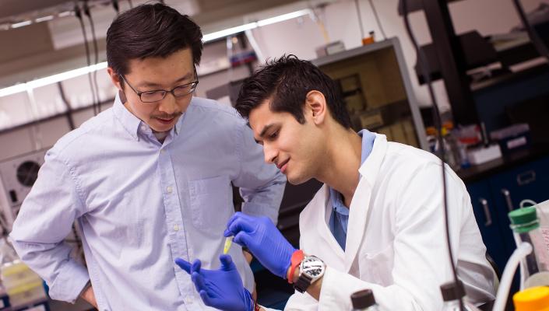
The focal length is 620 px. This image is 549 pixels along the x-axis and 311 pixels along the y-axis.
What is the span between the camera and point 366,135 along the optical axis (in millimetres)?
1694

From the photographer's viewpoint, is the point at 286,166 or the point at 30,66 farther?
the point at 30,66

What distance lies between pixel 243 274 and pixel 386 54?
7.37 ft

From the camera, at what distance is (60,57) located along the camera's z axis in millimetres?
3818

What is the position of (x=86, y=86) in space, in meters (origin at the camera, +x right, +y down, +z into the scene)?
(-1.97, -0.72, 6.52)

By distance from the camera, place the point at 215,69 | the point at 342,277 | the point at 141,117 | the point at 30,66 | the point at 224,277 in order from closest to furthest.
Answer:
the point at 342,277 → the point at 224,277 → the point at 141,117 → the point at 30,66 → the point at 215,69

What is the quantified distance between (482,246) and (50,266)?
140 cm

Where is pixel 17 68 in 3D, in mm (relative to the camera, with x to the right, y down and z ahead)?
(-1553, -525, 3768)

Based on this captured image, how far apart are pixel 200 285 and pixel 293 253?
0.31m

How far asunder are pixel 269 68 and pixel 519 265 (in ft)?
2.85

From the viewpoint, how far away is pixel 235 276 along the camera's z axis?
1.59 m

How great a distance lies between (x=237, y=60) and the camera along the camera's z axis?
6461 millimetres

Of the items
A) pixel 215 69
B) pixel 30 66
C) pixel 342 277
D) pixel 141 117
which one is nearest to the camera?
pixel 342 277

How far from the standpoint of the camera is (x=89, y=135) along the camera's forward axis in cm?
200

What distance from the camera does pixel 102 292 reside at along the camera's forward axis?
2.07 meters

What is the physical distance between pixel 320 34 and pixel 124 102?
4.76m

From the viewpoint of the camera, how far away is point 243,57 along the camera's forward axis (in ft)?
21.4

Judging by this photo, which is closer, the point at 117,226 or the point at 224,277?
the point at 224,277

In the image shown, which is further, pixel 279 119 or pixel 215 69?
pixel 215 69

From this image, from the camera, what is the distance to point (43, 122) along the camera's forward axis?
21.1 feet

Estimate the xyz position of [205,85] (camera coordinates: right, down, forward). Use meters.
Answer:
(-0.70, -0.71, 6.38)

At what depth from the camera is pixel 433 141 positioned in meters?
4.04

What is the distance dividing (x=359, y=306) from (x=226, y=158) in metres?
1.24
